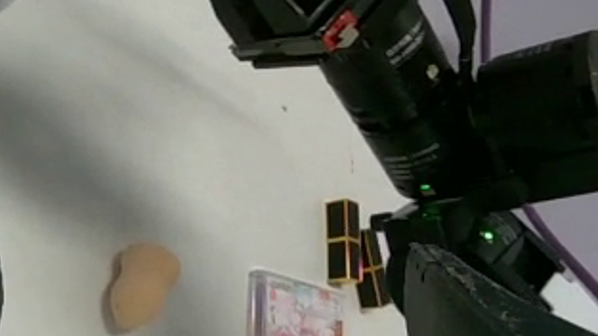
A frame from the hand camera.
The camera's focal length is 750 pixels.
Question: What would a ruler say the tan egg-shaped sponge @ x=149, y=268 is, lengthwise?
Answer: 57 millimetres, roughly.

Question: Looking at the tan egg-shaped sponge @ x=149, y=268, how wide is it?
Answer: Somewhere near 33 millimetres.

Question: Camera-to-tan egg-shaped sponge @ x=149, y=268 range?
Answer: Around 469 millimetres.

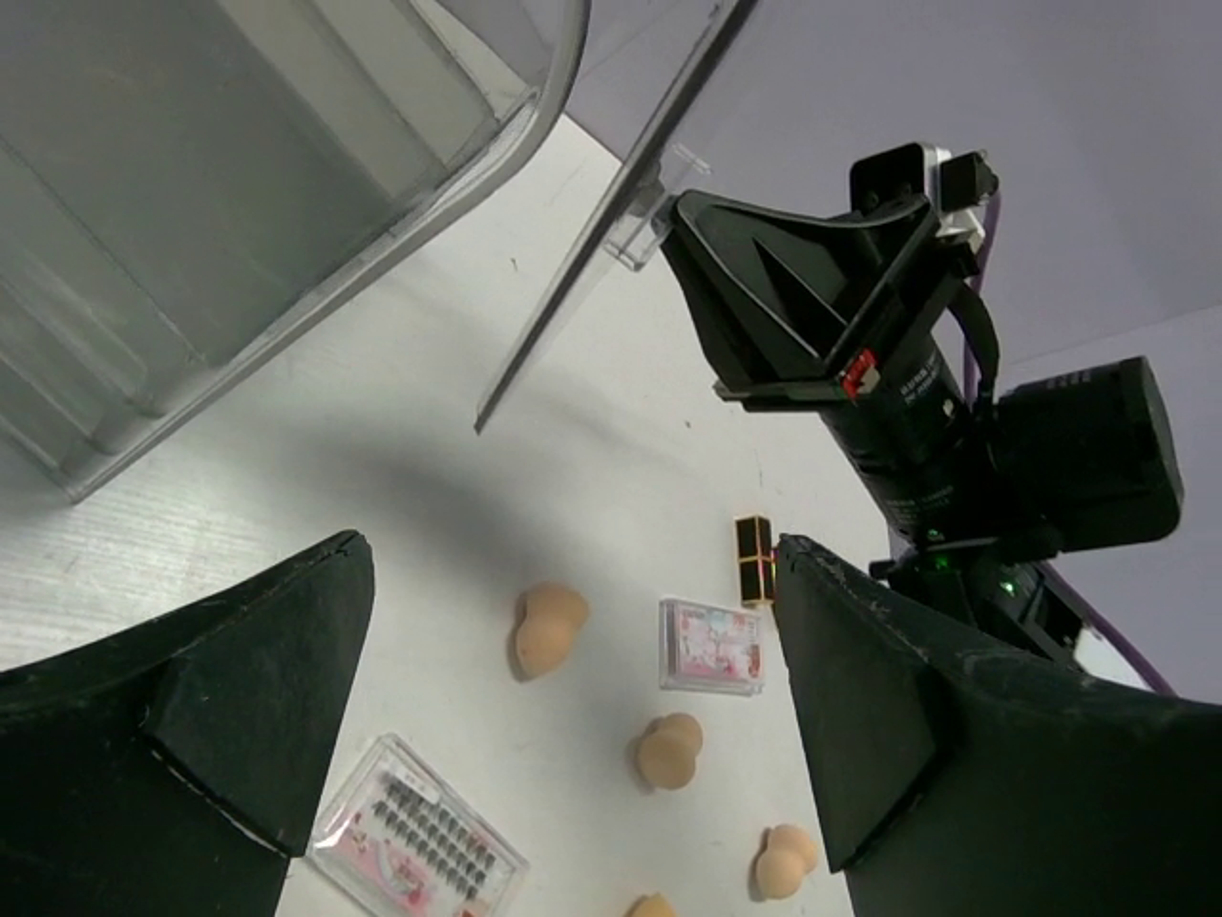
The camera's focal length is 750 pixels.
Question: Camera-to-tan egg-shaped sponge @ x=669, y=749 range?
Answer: Around 492 millimetres.

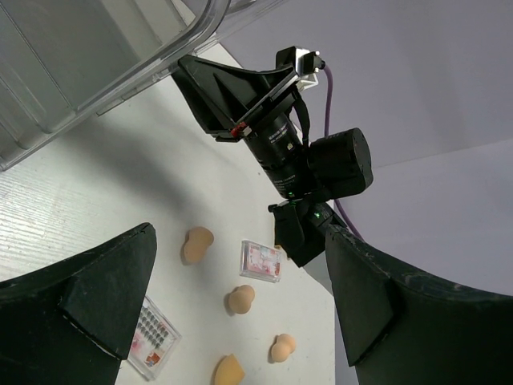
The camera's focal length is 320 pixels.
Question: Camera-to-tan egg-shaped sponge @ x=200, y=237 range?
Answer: Around 470 millimetres.

